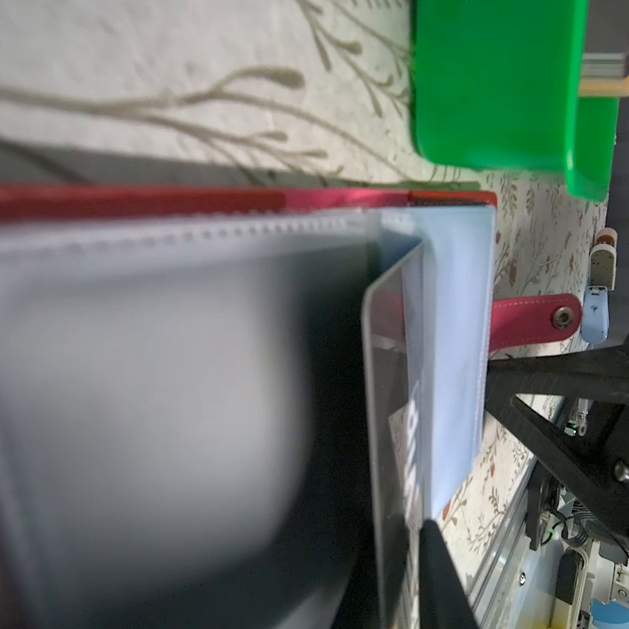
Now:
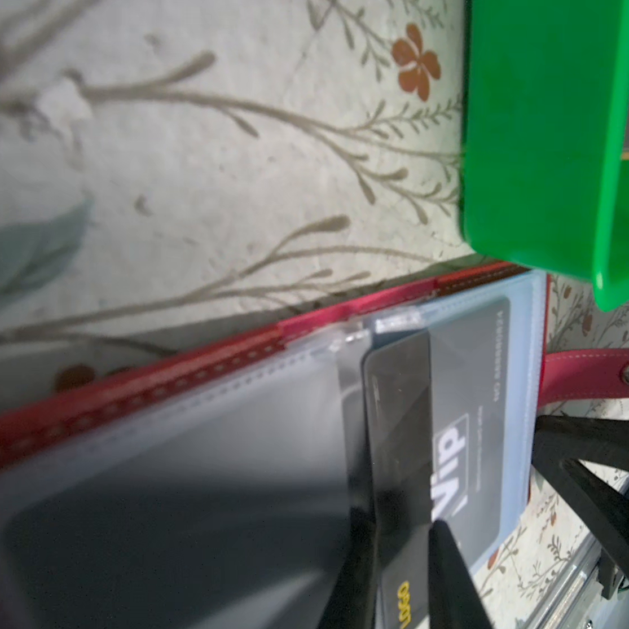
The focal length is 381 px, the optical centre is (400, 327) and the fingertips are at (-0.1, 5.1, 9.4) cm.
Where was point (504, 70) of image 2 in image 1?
out of view
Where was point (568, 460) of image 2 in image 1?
[516, 398]
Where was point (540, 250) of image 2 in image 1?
[499, 146]
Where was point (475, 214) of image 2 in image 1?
[426, 121]
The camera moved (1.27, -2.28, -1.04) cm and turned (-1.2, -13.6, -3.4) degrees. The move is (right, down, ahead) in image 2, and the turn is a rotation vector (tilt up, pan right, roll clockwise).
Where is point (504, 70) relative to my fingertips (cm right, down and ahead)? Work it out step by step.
Same point in image 1: out of view, so can't triangulate
Estimated depth ≈ 8.5 cm
Right of the camera ≈ 2.3 cm
Down from the camera ≈ -5.4 cm
From the fingertips = (right, down, depth) − fingertips = (2.3, -5.4, 8.5) − (-0.1, 5.1, 9.4) = (2.4, -10.5, -0.9) cm
Between the fingers? no
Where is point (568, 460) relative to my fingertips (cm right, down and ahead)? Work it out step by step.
Same point in image 1: (516, 398)
Lens distortion: small
With the camera's turn undone = (516, 398) rotated by (1.2, 13.6, 3.4) degrees = (619, 407)
Parallax in y = 407 − 460 = -53 px
Pixels from centre = 407 − 327 = 80 px
Depth = (focal length × move down − pixels from centre × move ahead) / parallax = (381 × (-2.28) − 80 × (-1.04)) / (-53) = (-868.68 − (-83.2)) / (-53) = -785.48 / (-53) = 14.8 cm
Right of the camera ≈ 6.5 cm
Down from the camera ≈ 4.8 cm
From the fingertips = (right, down, depth) − fingertips = (6.5, 4.8, 14.8) − (-0.1, 5.1, 9.4) = (6.6, -0.3, 5.4) cm
Between the fingers? no
